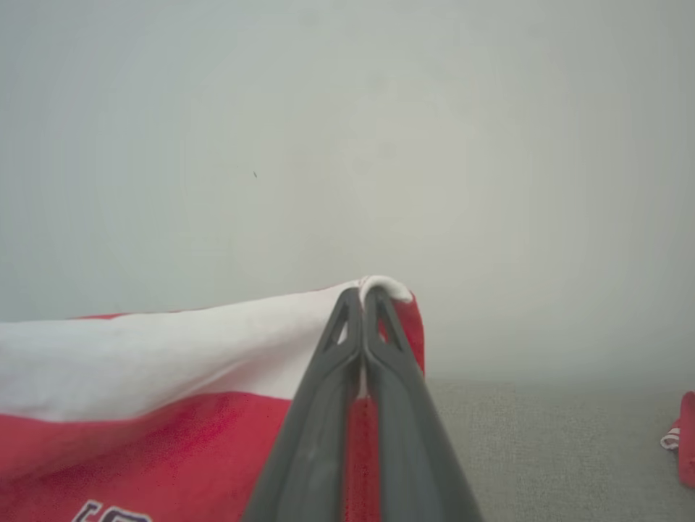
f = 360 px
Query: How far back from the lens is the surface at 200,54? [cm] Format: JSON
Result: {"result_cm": 53.1}
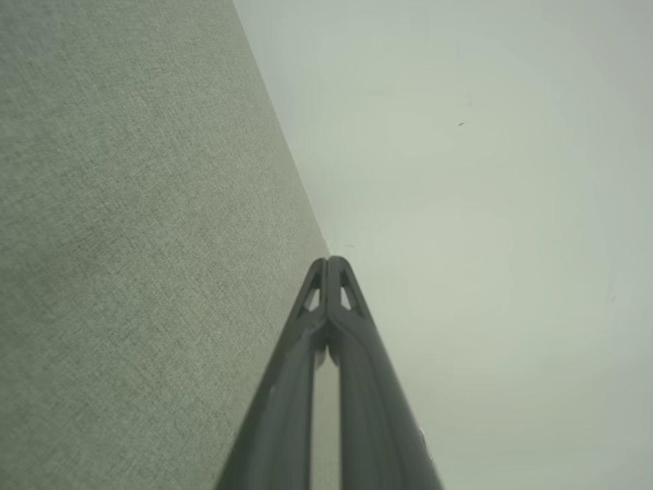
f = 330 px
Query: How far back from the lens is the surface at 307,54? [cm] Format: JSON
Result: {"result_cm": 44.0}
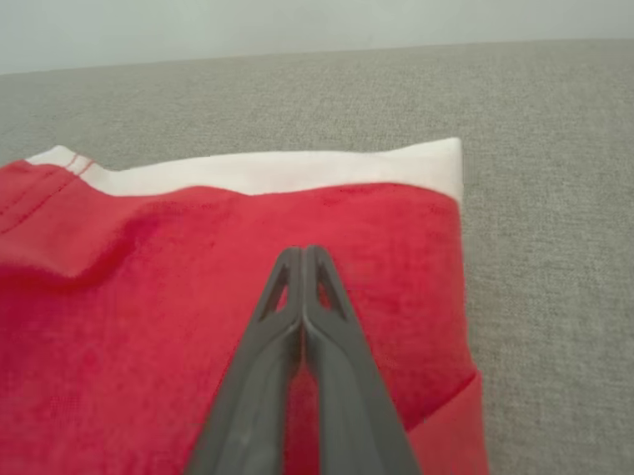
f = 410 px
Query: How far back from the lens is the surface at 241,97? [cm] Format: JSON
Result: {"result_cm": 27.7}
